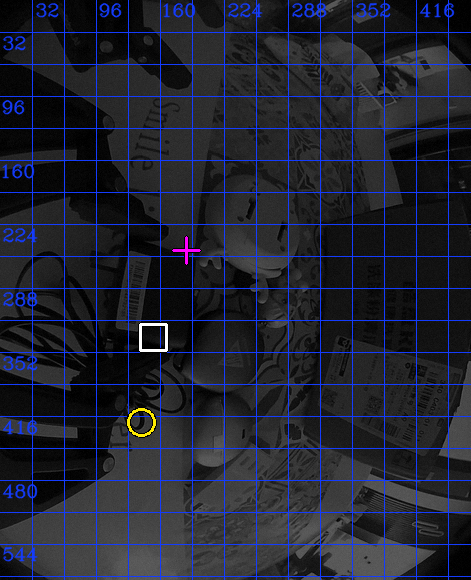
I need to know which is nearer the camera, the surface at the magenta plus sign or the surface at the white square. The surface at the white square
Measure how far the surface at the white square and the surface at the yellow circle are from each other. Approx. 2.9 inches
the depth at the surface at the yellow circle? Approx. 5.0 inches
